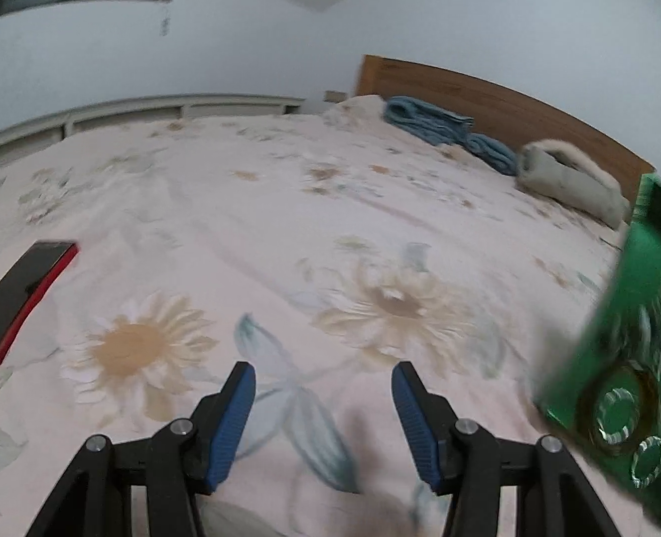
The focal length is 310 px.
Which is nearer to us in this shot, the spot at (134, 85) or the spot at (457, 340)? The spot at (457, 340)
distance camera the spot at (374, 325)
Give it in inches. 8.1 inches
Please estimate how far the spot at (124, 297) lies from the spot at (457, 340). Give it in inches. 9.5 inches
